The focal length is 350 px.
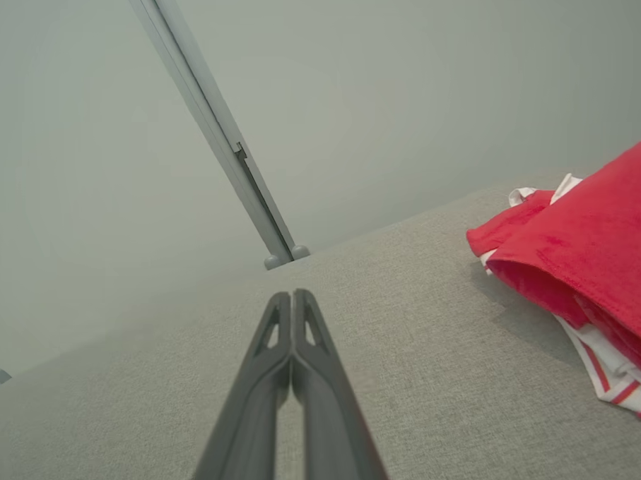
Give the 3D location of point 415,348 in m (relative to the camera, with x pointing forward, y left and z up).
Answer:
(0.270, -0.072, -0.084)

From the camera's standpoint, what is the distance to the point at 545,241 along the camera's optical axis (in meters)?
0.23

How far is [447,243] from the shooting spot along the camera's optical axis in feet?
1.26

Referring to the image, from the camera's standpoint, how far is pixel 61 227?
0.78 m

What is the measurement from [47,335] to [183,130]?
0.75m

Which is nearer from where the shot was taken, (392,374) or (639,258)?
(639,258)

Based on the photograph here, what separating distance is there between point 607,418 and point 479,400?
0.207 feet

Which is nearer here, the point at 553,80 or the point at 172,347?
the point at 172,347

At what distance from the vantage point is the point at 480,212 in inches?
16.58

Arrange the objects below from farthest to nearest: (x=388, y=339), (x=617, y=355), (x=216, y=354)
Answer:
(x=216, y=354) > (x=388, y=339) > (x=617, y=355)

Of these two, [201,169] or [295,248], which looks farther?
[295,248]

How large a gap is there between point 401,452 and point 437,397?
45mm

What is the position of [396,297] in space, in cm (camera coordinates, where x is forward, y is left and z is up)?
(33.2, -7.0, -5.4)

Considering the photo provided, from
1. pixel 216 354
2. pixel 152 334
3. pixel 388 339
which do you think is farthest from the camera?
pixel 152 334

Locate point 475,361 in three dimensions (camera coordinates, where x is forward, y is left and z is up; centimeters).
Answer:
(24.5, -10.6, -8.4)

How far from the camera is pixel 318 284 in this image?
40.6cm

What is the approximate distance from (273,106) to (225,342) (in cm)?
49.9

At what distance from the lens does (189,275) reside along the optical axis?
859 millimetres

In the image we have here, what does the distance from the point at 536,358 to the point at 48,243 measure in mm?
988

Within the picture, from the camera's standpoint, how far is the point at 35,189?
731mm

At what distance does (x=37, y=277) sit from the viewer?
2.720 feet

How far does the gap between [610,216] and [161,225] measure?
79.2 centimetres

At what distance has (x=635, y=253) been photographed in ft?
0.68
